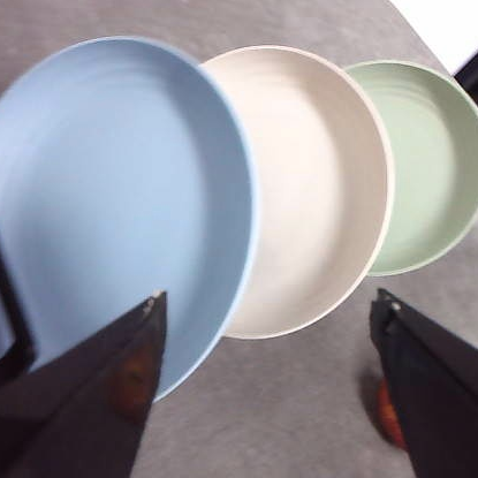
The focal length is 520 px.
In order to align with the cream-white plate @ column 315, row 133, should the arm translate left or right?
Answer: right
In this image, how far are the gripper's fingertips from the blue plate @ column 109, row 164? Measure in mm.
Answer: approximately 209 millimetres
Looking down the gripper's axis, how far ahead of the tips is the cream-white plate @ column 315, row 133? Measure in mm.
Answer: approximately 250 millimetres
Moving forward 200 millimetres along where it's aimed, does the hand stay short of the sage-green plate @ column 435, row 126? (Y/N)
Answer: Y
